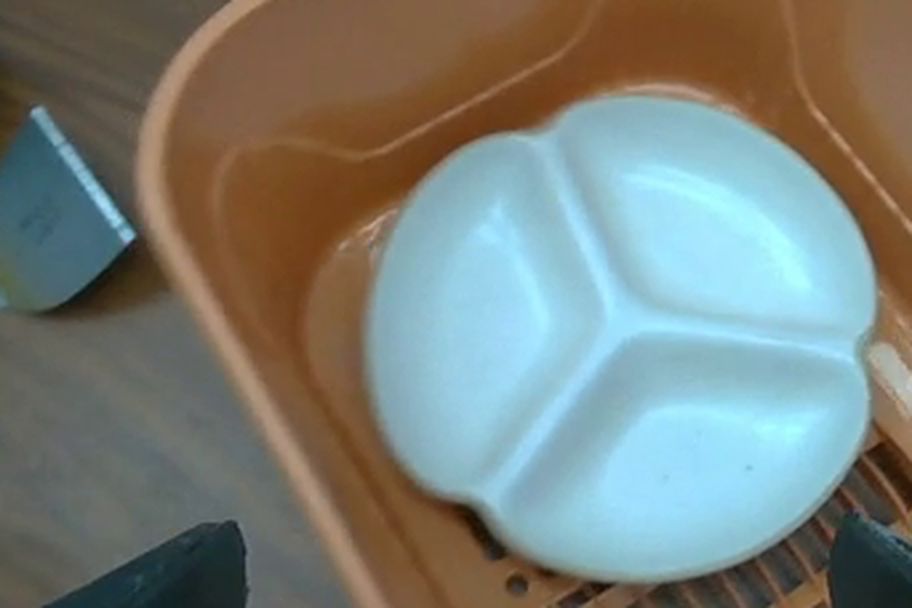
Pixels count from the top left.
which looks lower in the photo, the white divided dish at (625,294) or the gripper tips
The gripper tips.

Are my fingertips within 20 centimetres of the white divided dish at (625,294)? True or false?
False.

